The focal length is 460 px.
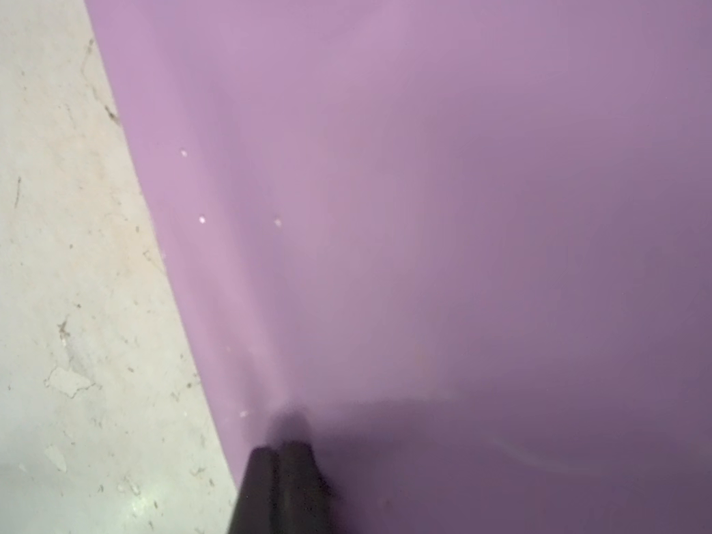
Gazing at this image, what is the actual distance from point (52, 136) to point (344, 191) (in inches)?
3.71

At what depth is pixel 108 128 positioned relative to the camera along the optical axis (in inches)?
3.98

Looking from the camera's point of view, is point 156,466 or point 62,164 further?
point 156,466

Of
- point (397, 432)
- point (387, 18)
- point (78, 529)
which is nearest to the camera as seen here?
point (387, 18)

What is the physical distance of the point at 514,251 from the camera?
0.070 m

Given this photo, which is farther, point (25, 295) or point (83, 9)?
point (25, 295)

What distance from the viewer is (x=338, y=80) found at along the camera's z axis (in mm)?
69

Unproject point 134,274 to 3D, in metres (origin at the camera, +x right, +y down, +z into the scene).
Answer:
(-0.059, 0.002, 0.115)

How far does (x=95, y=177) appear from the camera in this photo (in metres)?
0.110

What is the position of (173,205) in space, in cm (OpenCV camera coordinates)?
(-4.1, -1.3, 9.8)

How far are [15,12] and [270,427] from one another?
12.3 centimetres

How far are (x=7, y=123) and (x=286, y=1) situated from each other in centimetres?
11.6

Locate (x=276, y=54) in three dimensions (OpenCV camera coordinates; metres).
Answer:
(-0.013, -0.033, 0.071)

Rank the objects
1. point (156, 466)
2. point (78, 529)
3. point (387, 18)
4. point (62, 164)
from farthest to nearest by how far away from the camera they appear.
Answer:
point (78, 529) > point (156, 466) > point (62, 164) > point (387, 18)

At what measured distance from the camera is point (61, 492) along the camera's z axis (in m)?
0.186

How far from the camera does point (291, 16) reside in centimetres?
6.8

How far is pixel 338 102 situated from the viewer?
7.1cm

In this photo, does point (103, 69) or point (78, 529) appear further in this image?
point (78, 529)

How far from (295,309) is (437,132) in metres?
0.043

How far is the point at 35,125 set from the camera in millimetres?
118

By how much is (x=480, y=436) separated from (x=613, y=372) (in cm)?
2.3

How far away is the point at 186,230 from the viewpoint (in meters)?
0.099
